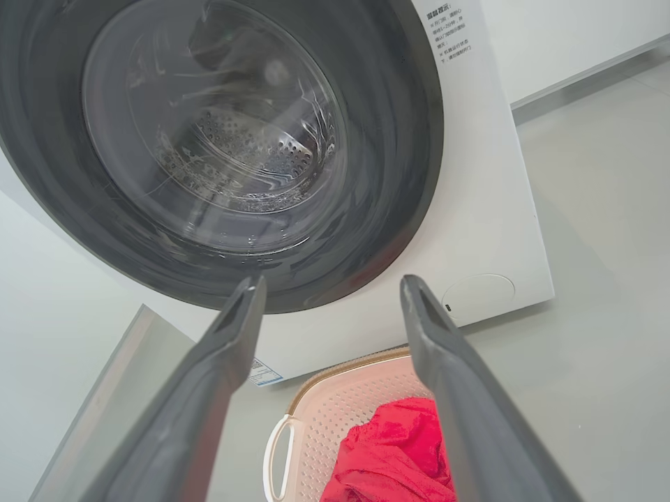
Measured from the camera, the closer of pixel (116, 78) and pixel (95, 388) is pixel (116, 78).
Between pixel (116, 78) and pixel (1, 263), the distance is 905 millimeters.
From where the picture was taken, pixel (53, 28) is about 331 millimeters away.
Seen from the camera, pixel (1, 263) lies at a depth of 940 millimeters.
Straight-line distance, pixel (95, 388) to pixel (645, 192): 1501 millimeters.
In camera coordinates, pixel (187, 295) has a depth of 520 millimeters.
Of pixel (645, 192) and pixel (352, 97), the one farther from the camera is pixel (645, 192).
Measured in 3D, the distance from pixel (187, 295) to pixel (352, 97) is 364 millimeters.
